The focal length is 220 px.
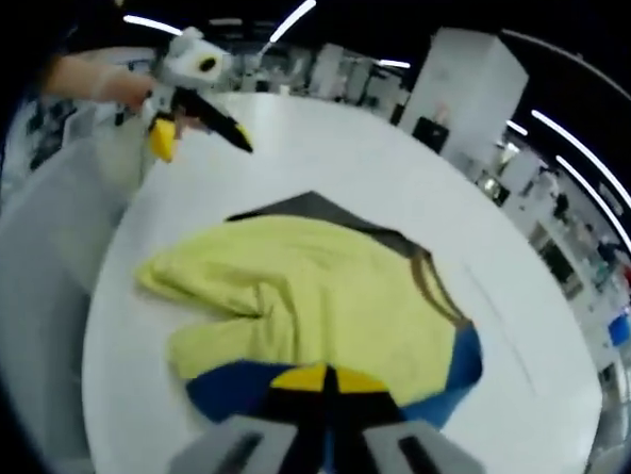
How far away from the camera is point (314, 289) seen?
0.718ft

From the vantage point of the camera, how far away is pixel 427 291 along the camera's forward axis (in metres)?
0.265

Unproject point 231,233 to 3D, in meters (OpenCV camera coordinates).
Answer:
(-0.097, -0.005, 0.246)

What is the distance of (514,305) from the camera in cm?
29.9

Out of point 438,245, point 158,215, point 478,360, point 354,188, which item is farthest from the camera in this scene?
point 354,188

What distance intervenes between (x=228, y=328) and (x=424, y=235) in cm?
35.8

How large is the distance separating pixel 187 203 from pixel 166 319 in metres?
0.189

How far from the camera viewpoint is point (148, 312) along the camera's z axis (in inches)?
6.66

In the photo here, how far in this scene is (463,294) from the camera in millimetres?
288

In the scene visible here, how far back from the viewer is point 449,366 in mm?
186

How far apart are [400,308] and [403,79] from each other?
358.2 centimetres

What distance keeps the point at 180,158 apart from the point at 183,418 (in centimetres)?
47.6

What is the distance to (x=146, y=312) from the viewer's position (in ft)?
0.553

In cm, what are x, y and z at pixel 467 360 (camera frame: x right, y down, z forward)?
(18.2, 14.3, 19.0)

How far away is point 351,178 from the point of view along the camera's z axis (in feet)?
1.561

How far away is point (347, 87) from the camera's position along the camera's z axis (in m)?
4.530

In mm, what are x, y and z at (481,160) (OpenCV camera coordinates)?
(1823, -921, 1889)

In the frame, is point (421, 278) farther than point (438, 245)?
No

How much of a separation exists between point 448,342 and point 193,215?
1.229ft

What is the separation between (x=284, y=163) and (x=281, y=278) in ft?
1.104

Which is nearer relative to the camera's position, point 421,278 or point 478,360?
point 478,360

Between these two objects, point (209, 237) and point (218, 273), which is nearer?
point (218, 273)

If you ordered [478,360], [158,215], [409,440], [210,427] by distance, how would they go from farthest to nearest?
[158,215] → [478,360] → [210,427] → [409,440]
